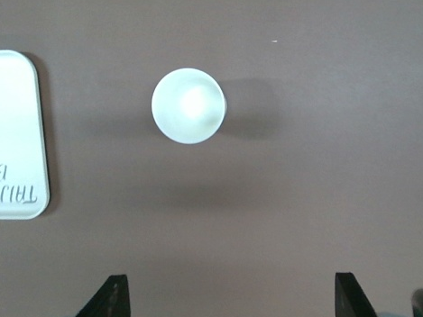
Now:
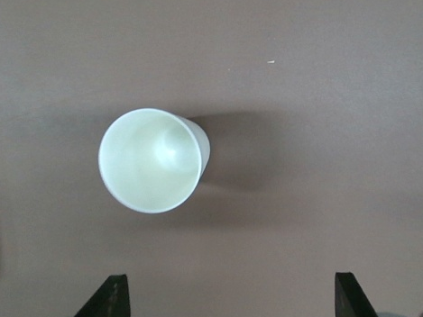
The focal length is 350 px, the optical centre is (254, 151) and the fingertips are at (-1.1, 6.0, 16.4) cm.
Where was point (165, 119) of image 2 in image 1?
[197, 79]
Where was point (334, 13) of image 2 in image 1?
[322, 5]
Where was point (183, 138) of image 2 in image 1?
[210, 93]
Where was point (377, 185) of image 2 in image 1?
[352, 136]
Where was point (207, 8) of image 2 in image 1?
out of view
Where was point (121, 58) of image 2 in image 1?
[161, 34]
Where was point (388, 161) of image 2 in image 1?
[360, 118]
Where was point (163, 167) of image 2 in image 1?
[193, 117]
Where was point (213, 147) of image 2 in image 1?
[230, 104]
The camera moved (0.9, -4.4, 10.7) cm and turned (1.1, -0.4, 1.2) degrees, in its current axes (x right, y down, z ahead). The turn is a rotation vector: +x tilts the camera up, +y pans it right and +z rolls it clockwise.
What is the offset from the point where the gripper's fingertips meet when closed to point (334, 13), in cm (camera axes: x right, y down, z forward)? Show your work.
Match in image 1: (322, 5)
Lens distortion: small
Corrected for the turn = (322, 5) rotated by (-1.1, 0.4, -1.2) degrees = (321, 11)
Disparity in x = 321 - 334 = -13 px
Pixels from centre = 321 - 254 = 67 px
Depth = (focal length * move right - pixels from centre * move ahead) / disparity = (350 * 0.9 - 67 * 10.7) / (-13) = (315 - 716.9) / (-13) = -401.9 / (-13) = 30.9 cm
Right of the camera = (x - centre x) * depth / focal length = (334 - 254) * 30.9 / 350 = 7.1 cm
Down from the camera = (y - centre y) * depth / focal length = (13 - 151) * 30.9 / 350 = -12.2 cm
From the fingertips = (right, down, depth) - fingertips = (7.1, -12.2, 30.9) - (-1.1, 6.0, 16.4) = (8.2, -18.2, 14.5) cm
Between the fingers? no
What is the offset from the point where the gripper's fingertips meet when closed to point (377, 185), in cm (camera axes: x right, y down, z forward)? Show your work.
Match in image 1: (352, 136)
Lens distortion: small
Corrected for the turn = (352, 136) rotated by (-1.1, 0.4, -1.2) degrees = (354, 141)
Disparity in y = 141 - 185 = -44 px
Pixels from centre = 141 - 151 = -10 px
Depth = (focal length * move down - pixels from centre * move ahead) / disparity = (350 * (-4.4) - (-10) * 10.7) / (-44) = (-1540 - (-107)) / (-44) = -1433 / (-44) = 32.6 cm
Right of the camera = (x - centre x) * depth / focal length = (377 - 254) * 32.6 / 350 = 11.5 cm
Down from the camera = (y - centre y) * depth / focal length = (185 - 151) * 32.6 / 350 = 3.2 cm
From the fingertips = (right, down, depth) - fingertips = (11.5, 3.2, 32.6) - (-1.1, 6.0, 16.4) = (12.6, -2.8, 16.2) cm
Between the fingers? no
